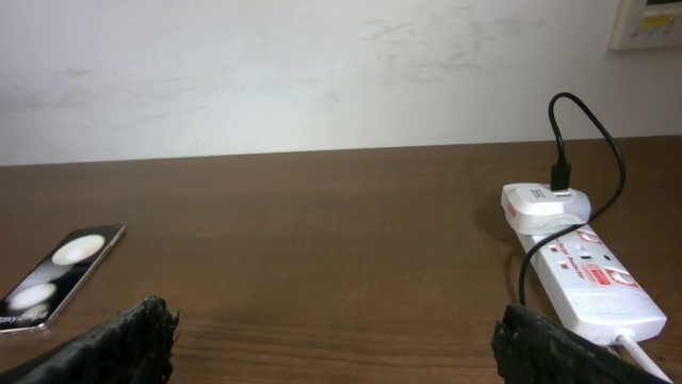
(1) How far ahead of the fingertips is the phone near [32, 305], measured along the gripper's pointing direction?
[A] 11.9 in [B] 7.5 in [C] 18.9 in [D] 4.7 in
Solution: B
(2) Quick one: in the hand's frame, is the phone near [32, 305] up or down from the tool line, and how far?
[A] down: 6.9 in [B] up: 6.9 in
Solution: A
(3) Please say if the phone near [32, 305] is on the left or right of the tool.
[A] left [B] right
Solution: A
